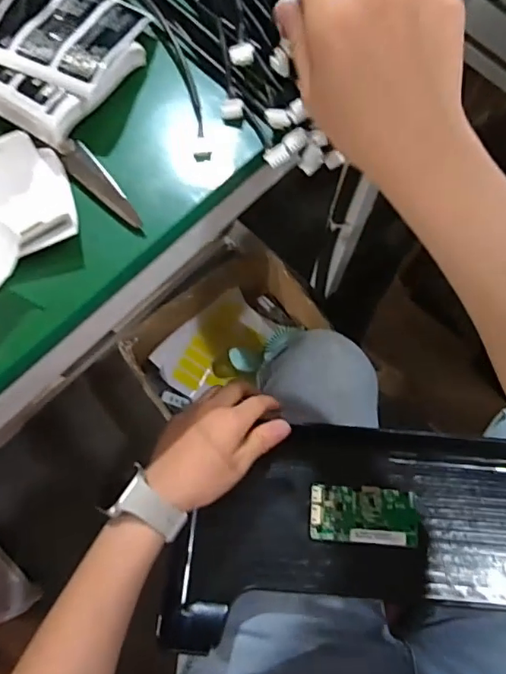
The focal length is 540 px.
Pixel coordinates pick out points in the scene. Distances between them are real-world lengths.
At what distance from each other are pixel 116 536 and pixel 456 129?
34.6cm

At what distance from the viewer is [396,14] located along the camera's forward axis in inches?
10.00

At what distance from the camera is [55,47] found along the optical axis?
35.0cm

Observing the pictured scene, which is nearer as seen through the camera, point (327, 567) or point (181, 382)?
point (327, 567)

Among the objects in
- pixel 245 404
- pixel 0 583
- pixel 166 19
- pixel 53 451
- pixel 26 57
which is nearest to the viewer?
pixel 26 57

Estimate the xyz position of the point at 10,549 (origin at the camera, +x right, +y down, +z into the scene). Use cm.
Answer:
(-46.7, 41.1, 104.6)

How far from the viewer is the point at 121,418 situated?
3.656ft

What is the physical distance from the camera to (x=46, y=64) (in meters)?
0.346

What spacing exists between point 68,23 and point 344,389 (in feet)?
1.250

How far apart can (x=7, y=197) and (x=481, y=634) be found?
502 millimetres

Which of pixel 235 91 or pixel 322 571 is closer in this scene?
pixel 235 91

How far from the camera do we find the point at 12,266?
31.3 cm

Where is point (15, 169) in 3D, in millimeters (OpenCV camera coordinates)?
(-151, -106, 351)

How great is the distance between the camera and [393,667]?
44.3cm

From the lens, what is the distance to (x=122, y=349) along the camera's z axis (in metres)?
0.945

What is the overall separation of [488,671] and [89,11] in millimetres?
583

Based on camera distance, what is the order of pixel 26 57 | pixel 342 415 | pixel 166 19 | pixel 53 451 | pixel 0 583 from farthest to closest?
pixel 53 451 > pixel 0 583 > pixel 342 415 > pixel 166 19 > pixel 26 57

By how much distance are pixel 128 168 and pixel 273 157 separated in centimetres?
9.8

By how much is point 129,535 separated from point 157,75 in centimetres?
33.5

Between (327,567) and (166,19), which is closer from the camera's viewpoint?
(166,19)

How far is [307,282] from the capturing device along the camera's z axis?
102.1 cm

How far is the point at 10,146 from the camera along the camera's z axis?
0.344 metres

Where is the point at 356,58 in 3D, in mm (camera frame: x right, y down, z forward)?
(49, -131, 258)
